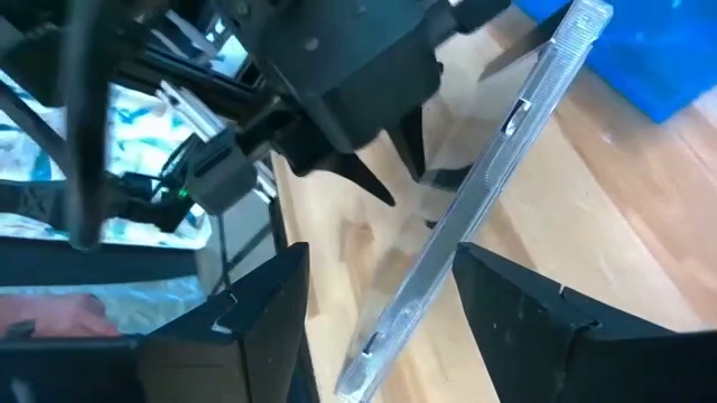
Question: Answer this for the image: point 594,275 closer to the camera than point 435,21? Yes or no?
Answer: No

Question: So how far away from us is point 670,180 in this picture (centimeters)?
Answer: 14.1 centimetres

Question: Along the viewing direction, how far away is point 212,123 (centimeters)?
Answer: 34.3 centimetres

Question: Work out how far point 132,72 is from the camera's viewpoint. (Unit: centimeters)
Answer: 31.7 centimetres

Question: What's the z-distance of point 346,52 from the camera (centimeters)?
Answer: 11.3 centimetres

